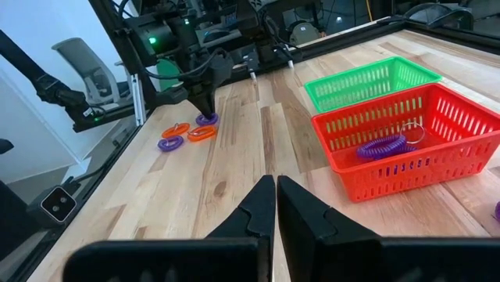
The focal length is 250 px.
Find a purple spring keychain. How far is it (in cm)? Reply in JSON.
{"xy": [170, 143], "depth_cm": 51.8}
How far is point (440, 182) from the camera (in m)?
0.26
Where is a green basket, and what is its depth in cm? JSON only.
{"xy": [393, 74], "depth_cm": 39.3}
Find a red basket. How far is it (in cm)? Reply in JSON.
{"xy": [457, 146], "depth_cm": 22.0}
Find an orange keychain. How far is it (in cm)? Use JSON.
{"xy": [201, 132], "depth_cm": 51.7}
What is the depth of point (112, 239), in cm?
33.4
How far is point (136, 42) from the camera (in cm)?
40.8
